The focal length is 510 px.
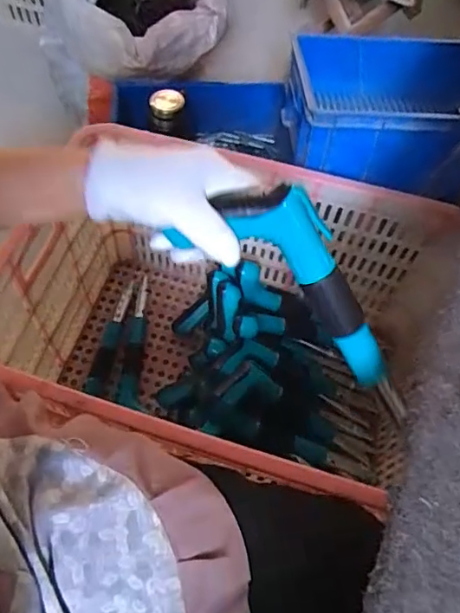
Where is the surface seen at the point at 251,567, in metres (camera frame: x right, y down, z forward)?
(0.017, 0.208, 0.417)

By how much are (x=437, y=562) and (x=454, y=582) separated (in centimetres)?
1.2

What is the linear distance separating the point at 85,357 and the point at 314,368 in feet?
1.398

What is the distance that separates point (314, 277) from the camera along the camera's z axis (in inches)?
15.68

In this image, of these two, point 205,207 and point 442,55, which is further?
point 442,55

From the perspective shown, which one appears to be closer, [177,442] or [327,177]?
[177,442]

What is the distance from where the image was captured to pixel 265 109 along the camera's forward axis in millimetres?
1199

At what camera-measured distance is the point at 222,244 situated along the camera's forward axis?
0.373m

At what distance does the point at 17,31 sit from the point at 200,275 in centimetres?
106.1

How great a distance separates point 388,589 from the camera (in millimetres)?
292

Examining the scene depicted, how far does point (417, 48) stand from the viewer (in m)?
0.929

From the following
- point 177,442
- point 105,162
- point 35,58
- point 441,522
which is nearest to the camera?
point 441,522

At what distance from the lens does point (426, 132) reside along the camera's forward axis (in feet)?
2.389

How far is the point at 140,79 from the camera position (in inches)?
45.18

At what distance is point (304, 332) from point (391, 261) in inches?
8.23

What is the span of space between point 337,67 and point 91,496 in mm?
871

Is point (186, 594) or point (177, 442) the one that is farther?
point (177, 442)

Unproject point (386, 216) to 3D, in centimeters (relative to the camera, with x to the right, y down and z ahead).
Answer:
(22.8, -13.3, 75.6)

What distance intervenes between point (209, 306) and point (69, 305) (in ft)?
0.841

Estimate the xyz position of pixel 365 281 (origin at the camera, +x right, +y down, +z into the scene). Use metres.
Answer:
(0.233, -0.044, 0.901)

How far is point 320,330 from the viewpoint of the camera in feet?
3.160

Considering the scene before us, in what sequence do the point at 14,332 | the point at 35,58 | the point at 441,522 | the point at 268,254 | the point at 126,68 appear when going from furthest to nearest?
the point at 35,58 > the point at 126,68 > the point at 268,254 > the point at 14,332 > the point at 441,522

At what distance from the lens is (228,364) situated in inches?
31.78
